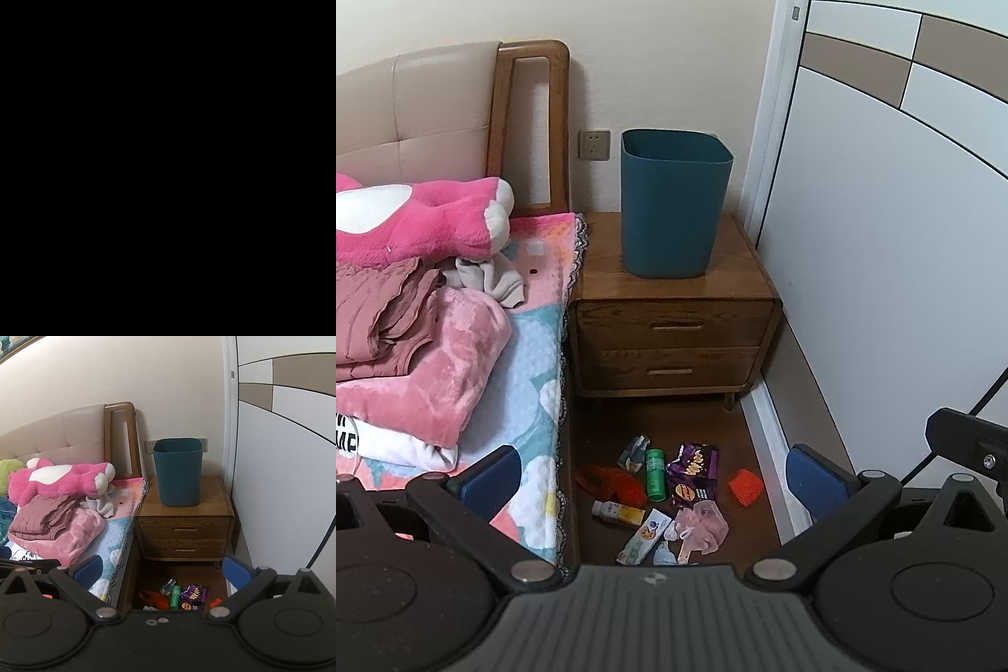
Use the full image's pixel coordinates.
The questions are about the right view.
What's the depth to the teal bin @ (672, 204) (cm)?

78.8 centimetres

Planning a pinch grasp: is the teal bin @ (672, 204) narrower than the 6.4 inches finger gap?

nope

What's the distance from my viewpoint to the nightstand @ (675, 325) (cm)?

97.0 centimetres

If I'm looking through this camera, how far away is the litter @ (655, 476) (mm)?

1048 millimetres

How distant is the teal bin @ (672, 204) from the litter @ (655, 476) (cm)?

66.8 centimetres

